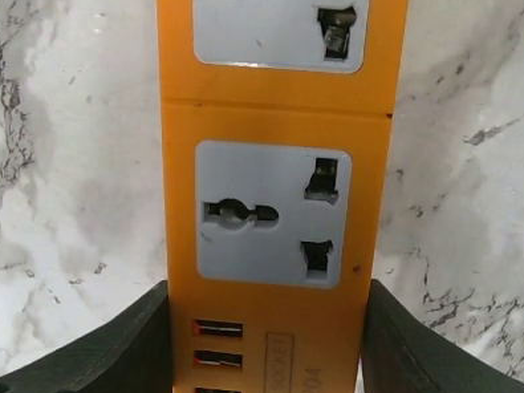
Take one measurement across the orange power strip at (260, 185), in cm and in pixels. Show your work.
Actual span ≈ 4.7 cm
Endpoints: (165, 185), (382, 185)
Apparent span = 382 - 165 = 217 px
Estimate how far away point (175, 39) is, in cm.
10.0
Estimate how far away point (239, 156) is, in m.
0.109
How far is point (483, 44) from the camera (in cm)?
13.3
